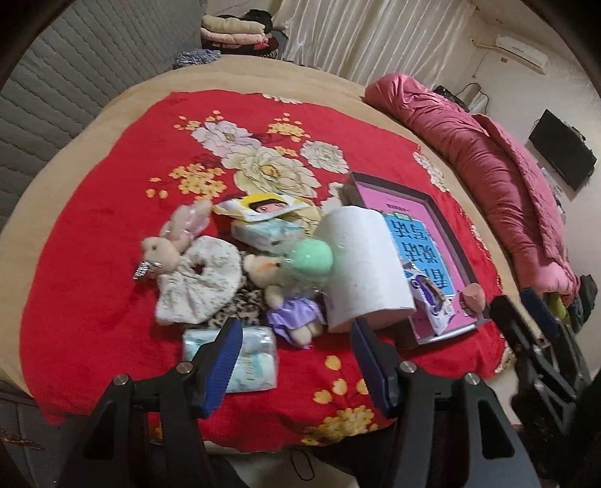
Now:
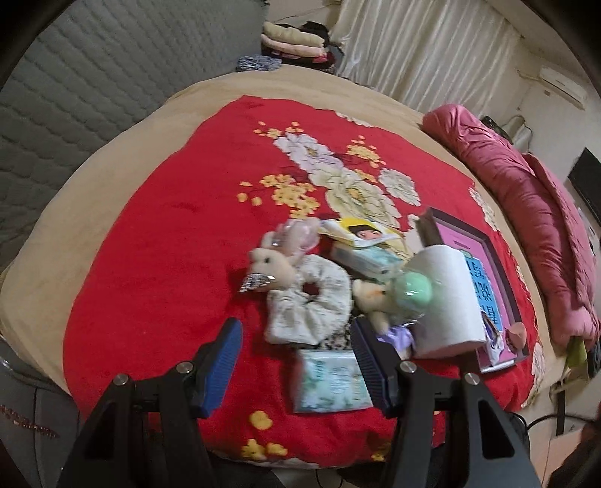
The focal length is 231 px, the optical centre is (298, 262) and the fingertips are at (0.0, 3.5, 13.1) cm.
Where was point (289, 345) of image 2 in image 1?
[180, 326]
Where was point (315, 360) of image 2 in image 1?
[194, 338]
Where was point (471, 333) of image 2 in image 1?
[386, 300]
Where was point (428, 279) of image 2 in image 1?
[328, 245]
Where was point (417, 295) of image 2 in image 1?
[301, 263]
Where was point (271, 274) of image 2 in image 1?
[158, 260]
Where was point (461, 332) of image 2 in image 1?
[370, 300]
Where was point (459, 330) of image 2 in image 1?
[368, 298]
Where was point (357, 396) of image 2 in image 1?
[251, 376]
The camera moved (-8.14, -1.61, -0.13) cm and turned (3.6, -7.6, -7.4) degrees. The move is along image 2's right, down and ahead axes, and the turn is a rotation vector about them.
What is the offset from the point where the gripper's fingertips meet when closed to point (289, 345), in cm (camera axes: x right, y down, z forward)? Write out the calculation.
Match in image 1: (180, 326)
Lens distortion: too large to triangulate
Depth by eye ≈ 20.0 cm
Right of the camera ≈ -0.8 cm
Down from the camera ≈ 7.6 cm
Offset = (right, down, depth) − fingertips = (-0.8, 7.6, 20.0) − (0.0, 3.5, 13.1) = (-0.8, 4.1, 6.9) cm
Is that point where the fingertips would close? no
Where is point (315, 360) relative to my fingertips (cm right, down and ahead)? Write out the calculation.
Match in image 1: (194, 338)
Lens distortion: too large to triangulate
Depth by eye ≈ 17.1 cm
Right of the camera ≈ 1.3 cm
Down from the camera ≈ 7.7 cm
Offset = (right, down, depth) − fingertips = (1.3, 7.7, 17.1) − (0.0, 3.5, 13.1) = (1.3, 4.2, 4.0) cm
Is that point where the fingertips would close? no
